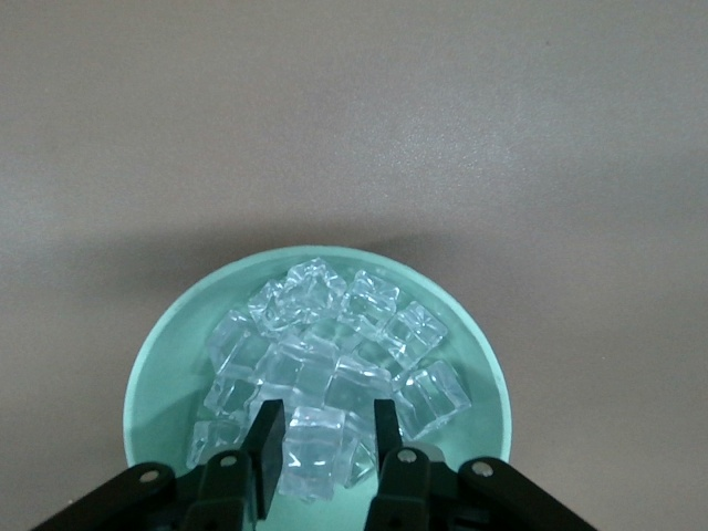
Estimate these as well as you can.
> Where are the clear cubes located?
The clear cubes are in the pale green bowl.
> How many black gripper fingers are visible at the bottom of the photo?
Two gripper fingers
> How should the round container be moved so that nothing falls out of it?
It should be kept level and moved slowly and steadily.
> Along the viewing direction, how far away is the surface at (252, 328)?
172 millimetres
